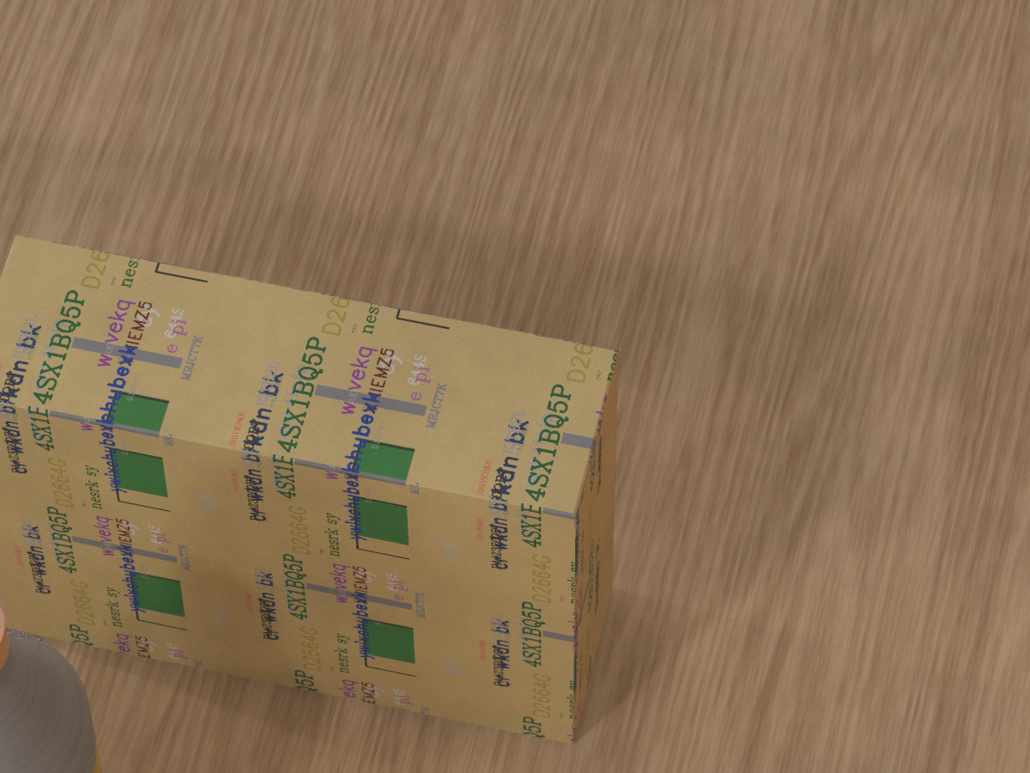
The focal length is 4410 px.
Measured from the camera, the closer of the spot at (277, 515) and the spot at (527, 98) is the spot at (277, 515).
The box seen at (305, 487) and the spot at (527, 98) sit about 0.30 m from each other.
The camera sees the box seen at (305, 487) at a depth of 1.40 m.
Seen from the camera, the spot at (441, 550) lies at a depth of 1.42 m.
